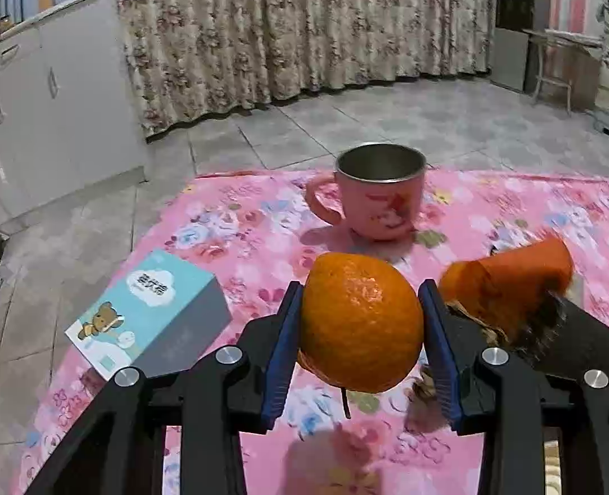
* **depth reading for point 329,73:** 2.2 meters
* **depth reading for point 593,12:** 1.4 meters
* **point 291,76 depth estimate:** 2.1 meters
* **point 341,166 depth estimate:** 0.3 meters
